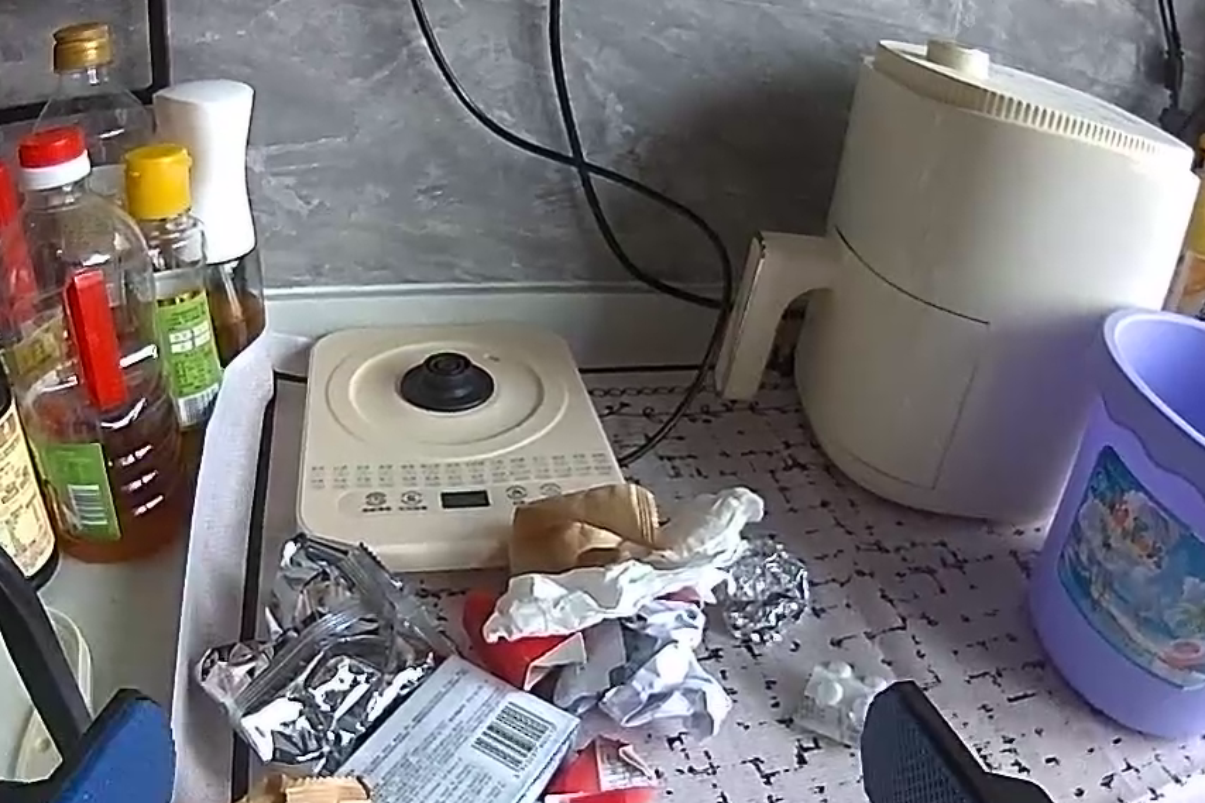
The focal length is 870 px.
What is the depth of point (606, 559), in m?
0.38
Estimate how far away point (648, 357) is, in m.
0.62
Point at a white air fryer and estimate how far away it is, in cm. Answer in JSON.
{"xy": [981, 284], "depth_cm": 39.9}
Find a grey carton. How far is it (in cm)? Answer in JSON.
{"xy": [459, 785], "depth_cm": 30.7}
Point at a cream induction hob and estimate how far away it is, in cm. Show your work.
Pixel: (438, 439)
Edge pixels: (302, 448), (611, 448)
Span in pixels = 611 − 302 = 309 px
Actual span ≈ 17.1 cm
Distance from the camera = focal length × actual span / span in pixels = 870 × 17.1 / 309 = 48.1 cm
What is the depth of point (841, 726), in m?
0.36
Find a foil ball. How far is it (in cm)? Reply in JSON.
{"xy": [769, 587], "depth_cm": 39.6}
